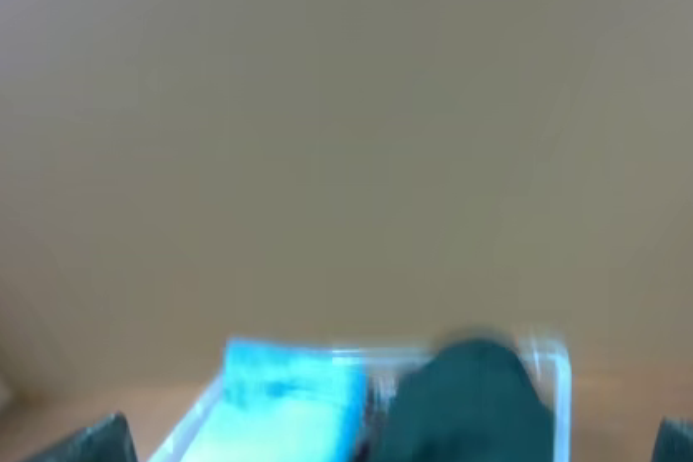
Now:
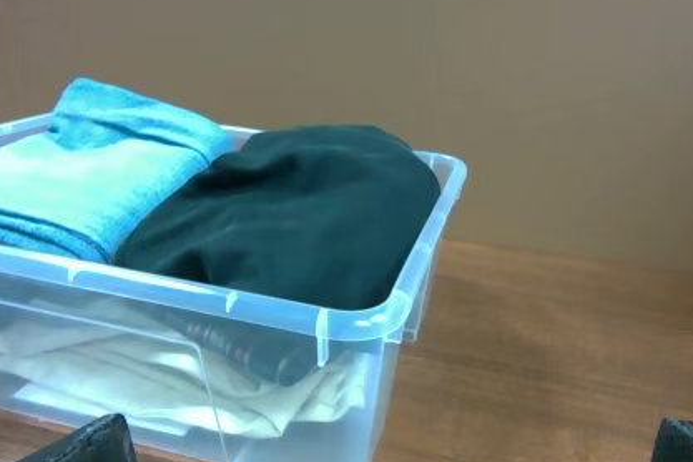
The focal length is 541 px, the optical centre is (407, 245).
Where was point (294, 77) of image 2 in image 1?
[393, 271]
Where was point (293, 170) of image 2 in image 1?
[433, 455]
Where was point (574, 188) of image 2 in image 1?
[671, 309]
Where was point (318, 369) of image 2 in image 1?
out of view
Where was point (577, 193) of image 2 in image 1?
[676, 313]
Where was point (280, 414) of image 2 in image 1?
out of view
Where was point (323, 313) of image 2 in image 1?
out of view
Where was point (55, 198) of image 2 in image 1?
out of view
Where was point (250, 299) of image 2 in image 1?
out of view
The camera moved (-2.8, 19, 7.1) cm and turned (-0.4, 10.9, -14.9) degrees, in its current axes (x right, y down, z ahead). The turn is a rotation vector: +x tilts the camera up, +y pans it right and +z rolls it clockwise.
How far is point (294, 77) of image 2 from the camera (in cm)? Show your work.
In image 1: (393, 271)
Lens distortion: small
Corrected for the turn = (393, 271) rotated by (0.4, -10.9, 14.9) degrees = (283, 250)
Disparity in y = 250 - 77 = 173 px
Pixels from centre = 250 - 245 = 5 px
Depth = (focal length * move down - pixels from centre * move ahead) / disparity = (541 * 19 - 5 * 7.1) / 173 = (10279 - 35.5) / 173 = 10243.5 / 173 = 59.2 cm
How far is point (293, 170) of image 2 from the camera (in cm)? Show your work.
In image 1: (433, 455)
Lens distortion: small
Corrected for the turn = (433, 455) rotated by (0.4, -10.9, 14.9) degrees = (275, 441)
Disparity in y = 441 - 170 = 271 px
Pixels from centre = 441 - 245 = 196 px
Depth = (focal length * move down - pixels from centre * move ahead) / disparity = (541 * 19 - 196 * 7.1) / 271 = (10279 - 1391.6) / 271 = 8887.4 / 271 = 32.8 cm
